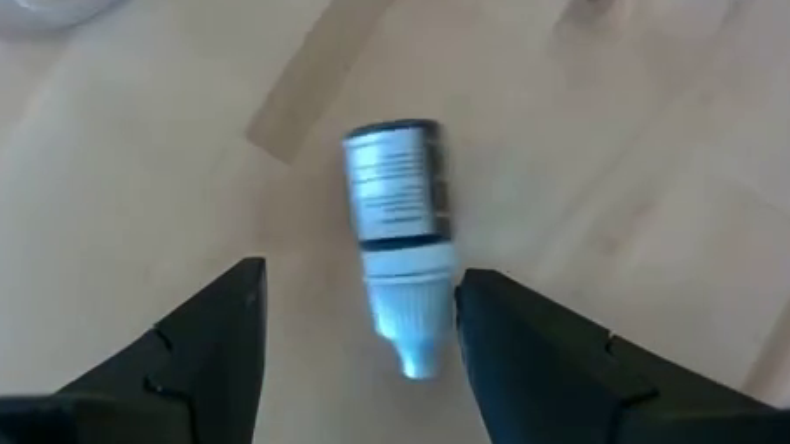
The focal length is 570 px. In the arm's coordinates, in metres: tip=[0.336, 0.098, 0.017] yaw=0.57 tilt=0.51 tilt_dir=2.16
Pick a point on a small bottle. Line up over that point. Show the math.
Small bottle: at (394, 149)
Where the gripper would land: (367, 286)
Gap right in the image ~ 0.005 m
Gap up in the image ~ 0.026 m
Image right, in the arm's axes = (cos(yaw), sin(yaw)) = (cos(0.57), sin(0.57)) = (0.842, 0.540)
Image up, in the arm's axes = (-sin(yaw), cos(yaw)) = (-0.540, 0.842)
Move = gap right * image right + gap up * image up = 0.005 * (0.842, 0.540) + 0.026 * (-0.540, 0.842) = (-0.010, 0.025) m
New position = tip + move = (0.336, 0.098) + (-0.010, 0.025) = (0.326, 0.123) m
Length of the move = sqrt((-0.010)**2 + 0.025**2) = 0.027 m
Lined up before moving (within 0.02 m)? 0.027 >= 0.02, so no
